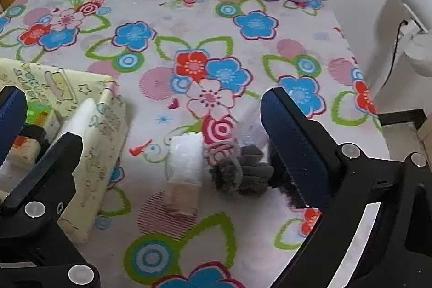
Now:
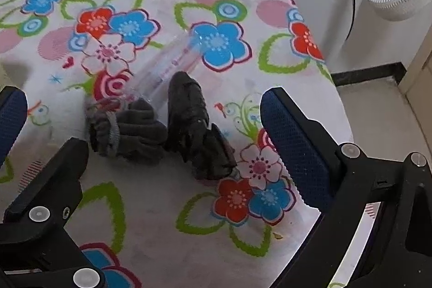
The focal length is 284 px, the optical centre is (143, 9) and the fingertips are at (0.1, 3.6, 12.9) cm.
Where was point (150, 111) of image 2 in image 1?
[262, 155]
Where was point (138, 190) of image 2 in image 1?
[245, 218]
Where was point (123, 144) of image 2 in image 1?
[243, 183]
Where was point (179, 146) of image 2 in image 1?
[280, 182]
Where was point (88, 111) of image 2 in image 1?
[204, 153]
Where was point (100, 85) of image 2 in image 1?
[207, 128]
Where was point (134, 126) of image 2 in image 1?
[250, 167]
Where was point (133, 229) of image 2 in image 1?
[242, 249]
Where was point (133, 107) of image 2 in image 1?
[248, 152]
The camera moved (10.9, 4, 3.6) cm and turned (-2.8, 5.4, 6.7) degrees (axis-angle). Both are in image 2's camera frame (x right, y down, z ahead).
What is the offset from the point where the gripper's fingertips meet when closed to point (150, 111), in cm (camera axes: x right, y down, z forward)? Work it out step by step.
In image 1: (262, 155)
Lens distortion: too large to triangulate
Depth by eye ≈ 23.0 cm
Right of the camera ≈ 0.7 cm
Down from the camera ≈ 8.6 cm
From the fingertips = (right, down, depth) - fingertips = (0.7, 8.6, 23.0) - (0.1, 3.6, 12.9) = (0.6, 5.0, 10.1) cm
Between the fingers? no
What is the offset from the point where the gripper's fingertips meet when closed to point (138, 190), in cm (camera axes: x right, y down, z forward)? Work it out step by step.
In image 1: (245, 218)
Lens distortion: too large to triangulate
Depth by eye ≈ 19.8 cm
Right of the camera ≈ -0.4 cm
Down from the camera ≈ 14.8 cm
From the fingertips = (right, down, depth) - fingertips = (-0.4, 14.8, 19.8) - (0.1, 3.6, 12.9) = (-0.5, 11.2, 6.9) cm
Between the fingers? no
